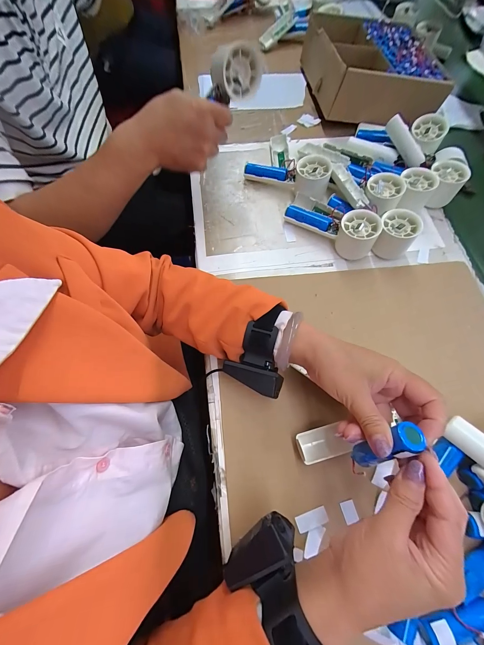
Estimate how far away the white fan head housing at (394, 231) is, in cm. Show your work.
Endpoints: (405, 209), (389, 260)
Physical size ≈ 8.4 cm
Apparent size = √((405 - 389)² + (260 - 209)²) = 53 px
Focal length ≈ 250 px
Depth = focal length · physical size / apparent size = 250 · 8.4 / 53 = 39.6 cm
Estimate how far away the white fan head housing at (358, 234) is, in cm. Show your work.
Endpoints: (357, 209), (357, 260)
Physical size ≈ 7.9 cm
Apparent size = 260 - 209 = 51 px
Depth = focal length · physical size / apparent size = 250 · 7.9 / 51 = 38.7 cm
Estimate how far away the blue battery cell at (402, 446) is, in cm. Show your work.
Endpoints: (351, 456), (424, 436)
Physical size ≈ 6.7 cm
Apparent size = √((424 - 351)² + (456 - 436)²) = 76 px
Depth = focal length · physical size / apparent size = 250 · 6.7 / 76 = 22.0 cm
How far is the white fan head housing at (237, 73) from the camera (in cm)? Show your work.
Endpoints: (229, 44), (229, 104)
Physical size ≈ 8.2 cm
Apparent size = 104 - 44 = 60 px
Depth = focal length · physical size / apparent size = 250 · 8.2 / 60 = 34.2 cm
